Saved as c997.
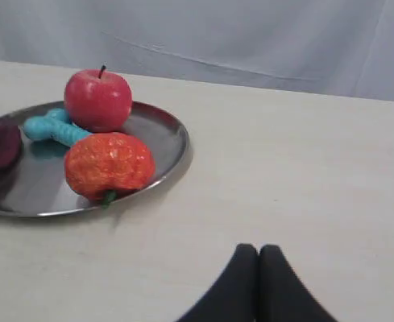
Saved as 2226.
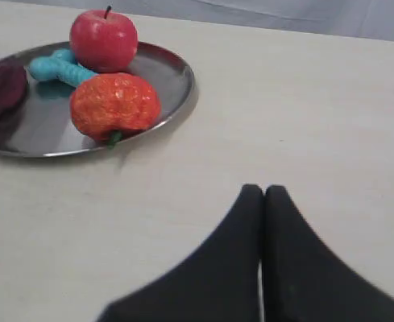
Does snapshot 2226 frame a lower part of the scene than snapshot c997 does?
yes

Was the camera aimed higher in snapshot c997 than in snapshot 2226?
yes

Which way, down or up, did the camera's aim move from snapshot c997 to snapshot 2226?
down

